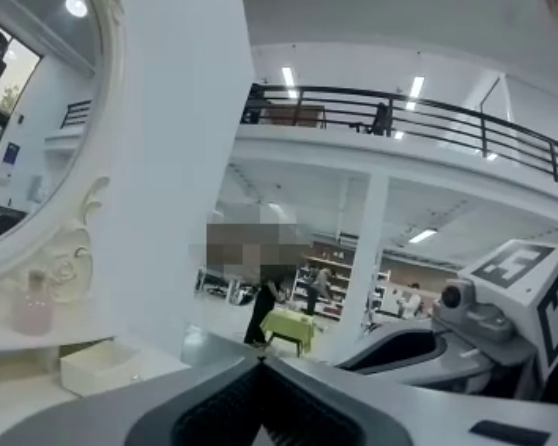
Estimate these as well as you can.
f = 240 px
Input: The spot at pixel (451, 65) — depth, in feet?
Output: 12.3 feet
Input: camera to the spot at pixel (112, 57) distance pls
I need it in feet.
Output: 1.3 feet
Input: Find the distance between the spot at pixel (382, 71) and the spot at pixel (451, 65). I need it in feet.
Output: 4.7 feet
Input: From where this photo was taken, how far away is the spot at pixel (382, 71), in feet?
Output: 14.5 feet
